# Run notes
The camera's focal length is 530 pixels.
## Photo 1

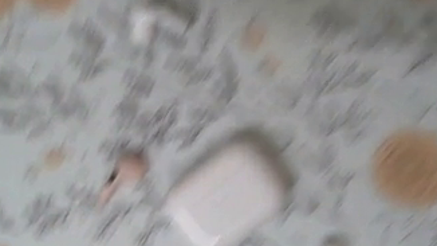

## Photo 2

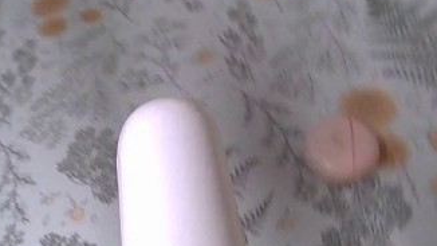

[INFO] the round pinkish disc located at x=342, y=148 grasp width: 50 mm
